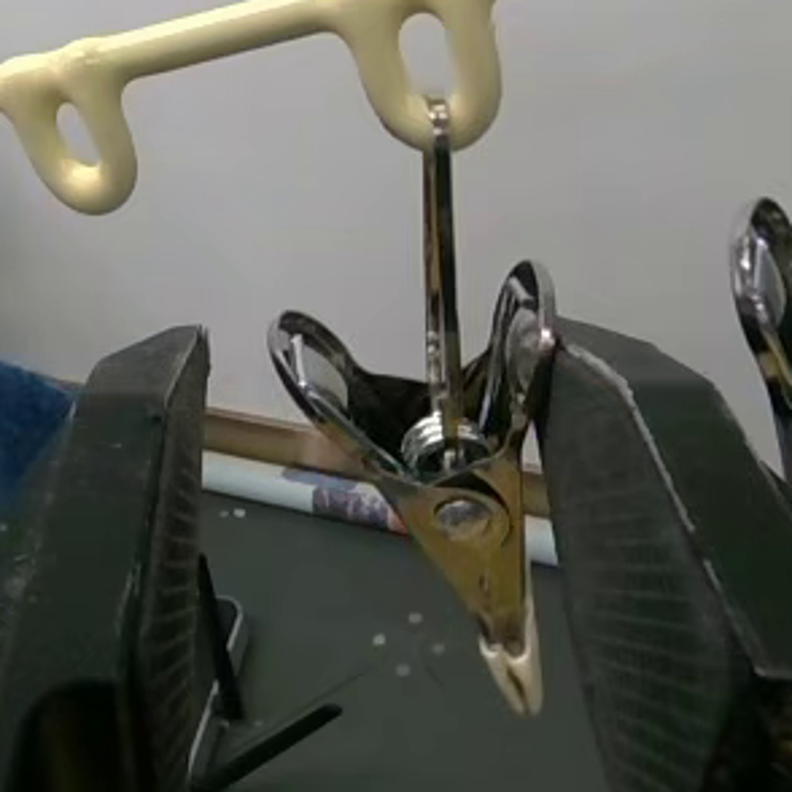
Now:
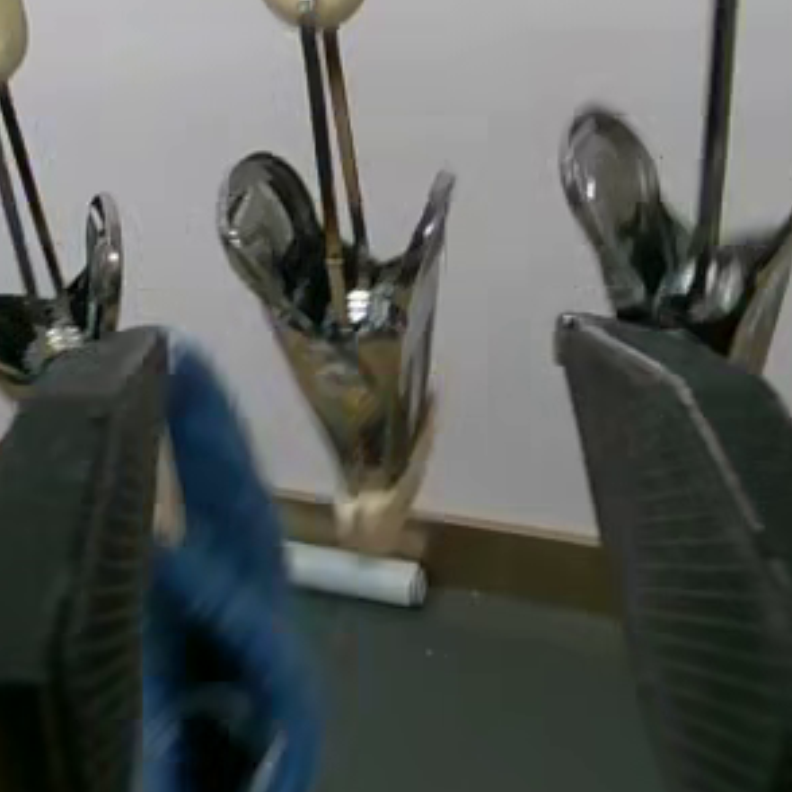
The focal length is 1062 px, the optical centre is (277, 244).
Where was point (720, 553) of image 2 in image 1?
on the gripper
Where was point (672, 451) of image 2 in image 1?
on the gripper
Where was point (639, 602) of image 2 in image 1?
on the gripper
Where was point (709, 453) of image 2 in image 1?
on the gripper
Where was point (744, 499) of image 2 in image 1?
on the gripper
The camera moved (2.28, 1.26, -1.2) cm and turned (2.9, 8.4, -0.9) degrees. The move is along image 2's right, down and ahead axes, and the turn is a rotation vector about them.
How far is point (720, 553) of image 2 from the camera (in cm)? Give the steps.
Same point in image 1: it moves with the camera, so can't triangulate
Estimated depth ≈ 7.0 cm
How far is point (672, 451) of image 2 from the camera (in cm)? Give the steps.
Same point in image 1: it moves with the camera, so can't triangulate
Estimated depth ≈ 7.9 cm
